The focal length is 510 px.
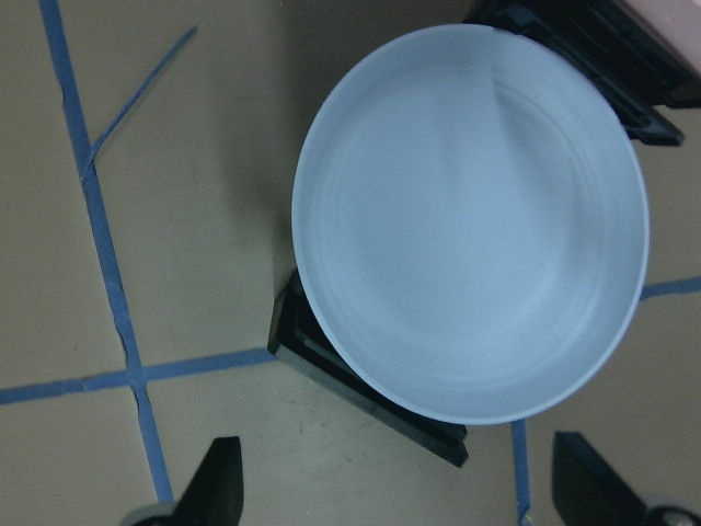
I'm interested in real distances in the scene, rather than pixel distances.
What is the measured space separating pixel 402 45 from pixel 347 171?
66mm

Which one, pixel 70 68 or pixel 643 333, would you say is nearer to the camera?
pixel 70 68

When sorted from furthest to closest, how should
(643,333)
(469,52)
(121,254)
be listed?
(643,333)
(121,254)
(469,52)

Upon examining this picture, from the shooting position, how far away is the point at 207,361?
31.0 centimetres

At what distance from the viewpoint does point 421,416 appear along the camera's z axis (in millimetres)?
260

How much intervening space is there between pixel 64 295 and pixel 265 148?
144mm

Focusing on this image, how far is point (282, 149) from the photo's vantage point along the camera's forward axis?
28.9 cm

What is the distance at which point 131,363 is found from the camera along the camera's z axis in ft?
1.002

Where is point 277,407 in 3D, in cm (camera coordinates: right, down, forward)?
(-4.8, 9.0, 32.3)

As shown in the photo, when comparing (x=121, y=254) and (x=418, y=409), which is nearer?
(x=418, y=409)

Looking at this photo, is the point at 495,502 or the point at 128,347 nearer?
the point at 128,347

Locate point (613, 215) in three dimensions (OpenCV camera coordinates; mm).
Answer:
(134, -26, 260)

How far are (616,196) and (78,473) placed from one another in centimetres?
35.2

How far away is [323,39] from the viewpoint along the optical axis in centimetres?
28.0

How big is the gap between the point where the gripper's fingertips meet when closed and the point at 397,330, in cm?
11.6

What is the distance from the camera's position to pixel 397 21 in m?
0.282

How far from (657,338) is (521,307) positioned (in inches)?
5.07

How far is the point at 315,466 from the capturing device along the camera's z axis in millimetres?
335

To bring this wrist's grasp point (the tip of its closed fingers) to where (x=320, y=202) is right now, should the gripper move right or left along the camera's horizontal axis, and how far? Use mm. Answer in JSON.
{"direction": "left", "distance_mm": 29}

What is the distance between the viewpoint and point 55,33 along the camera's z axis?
10.46 inches

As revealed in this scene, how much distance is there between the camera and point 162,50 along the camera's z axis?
10.75 inches

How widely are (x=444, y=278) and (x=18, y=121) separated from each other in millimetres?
246

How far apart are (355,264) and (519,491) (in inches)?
8.51

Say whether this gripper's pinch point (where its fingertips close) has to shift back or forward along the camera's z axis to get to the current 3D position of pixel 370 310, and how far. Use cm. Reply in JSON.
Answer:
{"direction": "forward", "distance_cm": 10.9}

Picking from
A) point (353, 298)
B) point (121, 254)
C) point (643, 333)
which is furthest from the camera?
point (643, 333)

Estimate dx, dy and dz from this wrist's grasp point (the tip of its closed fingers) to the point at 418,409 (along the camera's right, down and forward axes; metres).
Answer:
(0.018, 0.011, 0.080)

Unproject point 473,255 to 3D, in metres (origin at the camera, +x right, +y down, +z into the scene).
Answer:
(0.067, -0.005, 0.284)
